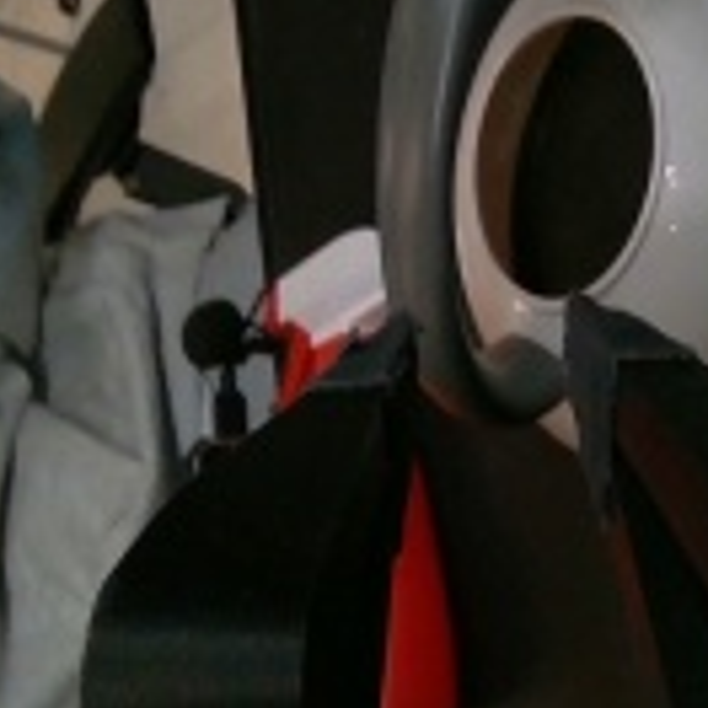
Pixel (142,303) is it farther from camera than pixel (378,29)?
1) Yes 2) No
1
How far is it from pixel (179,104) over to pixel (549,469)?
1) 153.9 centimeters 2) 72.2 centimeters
1
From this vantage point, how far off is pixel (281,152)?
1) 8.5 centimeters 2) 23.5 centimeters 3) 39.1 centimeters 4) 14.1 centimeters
3
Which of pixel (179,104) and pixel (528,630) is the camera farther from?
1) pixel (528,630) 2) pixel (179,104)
2
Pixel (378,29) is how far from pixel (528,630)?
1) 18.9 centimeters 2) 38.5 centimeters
1
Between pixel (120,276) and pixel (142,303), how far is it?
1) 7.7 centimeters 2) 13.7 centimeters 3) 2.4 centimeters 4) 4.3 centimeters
3
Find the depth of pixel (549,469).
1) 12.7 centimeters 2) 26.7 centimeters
2
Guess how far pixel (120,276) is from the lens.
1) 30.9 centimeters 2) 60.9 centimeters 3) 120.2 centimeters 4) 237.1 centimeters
2
